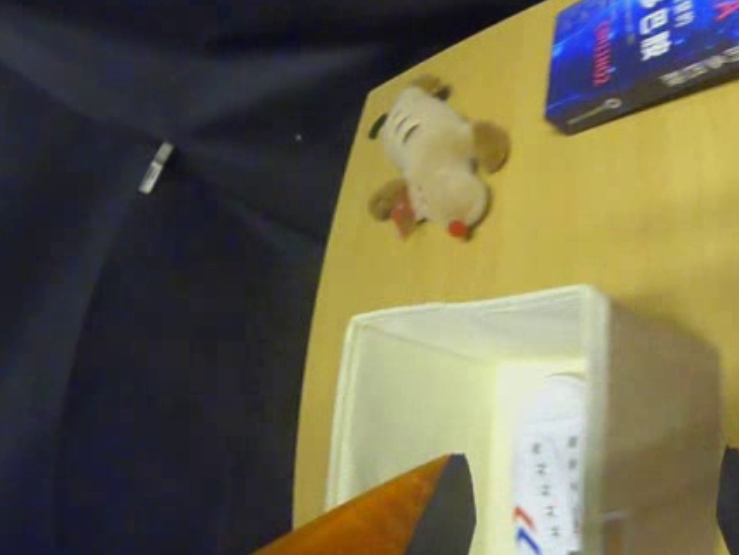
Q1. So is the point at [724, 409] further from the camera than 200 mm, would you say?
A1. yes

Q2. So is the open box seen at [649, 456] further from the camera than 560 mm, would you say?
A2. no

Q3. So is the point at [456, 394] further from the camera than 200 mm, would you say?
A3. yes

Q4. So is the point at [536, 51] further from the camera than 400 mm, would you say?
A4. yes

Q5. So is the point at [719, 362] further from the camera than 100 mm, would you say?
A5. yes

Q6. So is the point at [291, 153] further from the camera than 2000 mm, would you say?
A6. no

